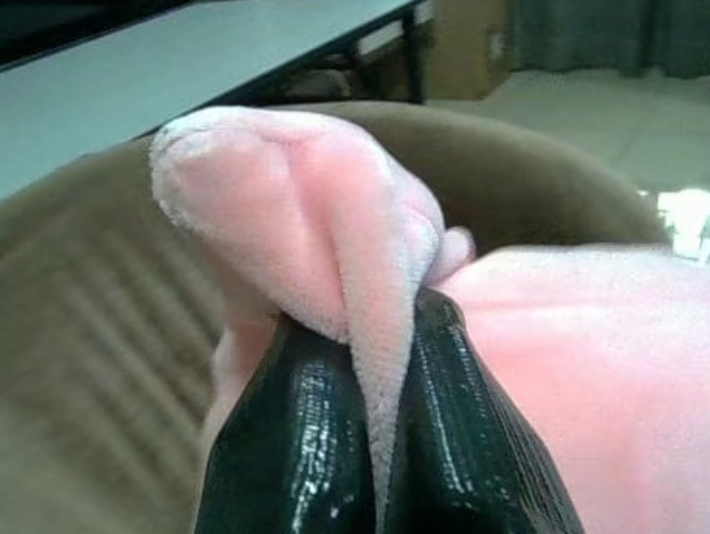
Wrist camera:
Looking at this photo, what's the depth of the spot at x=506, y=145?
approx. 0.69 m
Which is the more faraway one, the spot at x=560, y=342 or the spot at x=335, y=19?
the spot at x=335, y=19
The spot at x=582, y=342 vs the spot at x=329, y=210, which is nearer the lens?
the spot at x=329, y=210
Give the depth of the spot at x=253, y=126 relative to the camera.
approx. 0.08 m
Could you estimate how far the spot at x=321, y=340 is from the camera?
approx. 0.07 m
